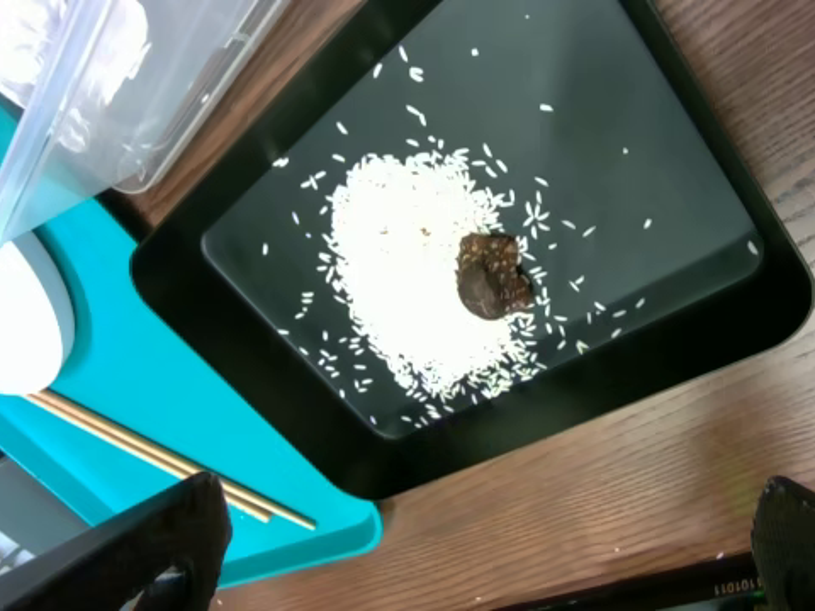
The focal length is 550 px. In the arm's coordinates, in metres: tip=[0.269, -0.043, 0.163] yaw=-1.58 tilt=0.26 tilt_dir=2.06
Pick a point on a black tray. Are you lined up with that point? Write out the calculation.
Black tray: at (724, 282)
Spot straight below the gripper: (580, 182)
Offset right in the image ≈ 0.067 m
Offset up in the image ≈ -0.040 m
Image right, in the arm's axes = (cos(yaw), sin(yaw)) = (cos(-1.58), sin(-1.58)) = (-0.009, -1.000)
Image up, in the arm's axes = (-sin(yaw), cos(yaw)) = (1.000, -0.009)
Move = offset right * image right + offset up * image up = 0.067 * (-0.009, -1.000) + (-0.040) * (1.000, -0.009) = (-0.041, -0.067) m
Target = tip + move = (0.269, -0.043) + (-0.041, -0.067) = (0.228, -0.110) m
Distance to move = sqrt((-0.041)^2 + (-0.067)^2) = 0.079 m
Lined up (within 0.02 m)? 0.079 >= 0.02, so no
